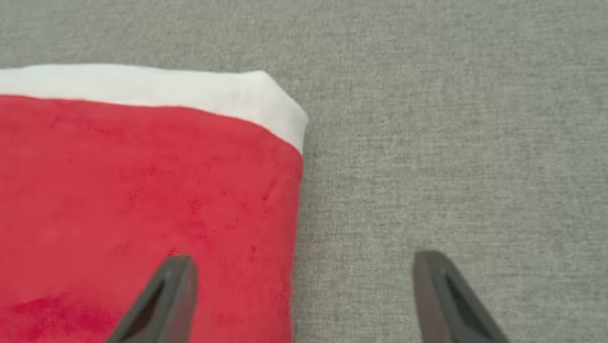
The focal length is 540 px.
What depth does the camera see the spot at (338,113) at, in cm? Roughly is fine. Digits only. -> 21
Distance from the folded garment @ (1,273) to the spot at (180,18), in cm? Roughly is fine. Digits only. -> 16
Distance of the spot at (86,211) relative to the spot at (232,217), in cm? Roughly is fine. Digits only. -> 4
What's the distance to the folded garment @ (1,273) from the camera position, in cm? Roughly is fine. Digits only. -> 14
